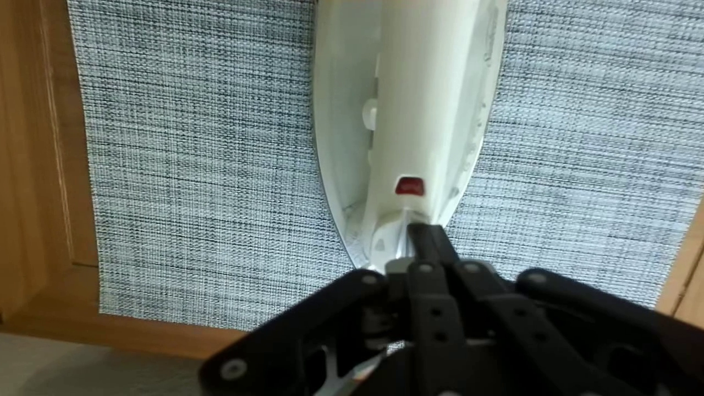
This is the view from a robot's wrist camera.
Measured from the camera, point [106, 82] is 28cm away.
The picture puts point [341, 183] at a depth of 25cm.
The depth of point [526, 250] is 31cm.
Point [106, 82] and point [44, 269] sit about 17cm from each other.
As for point [44, 269] and point [627, 175], the farther away is point [44, 269].
The depth of point [498, 198] is 29cm.
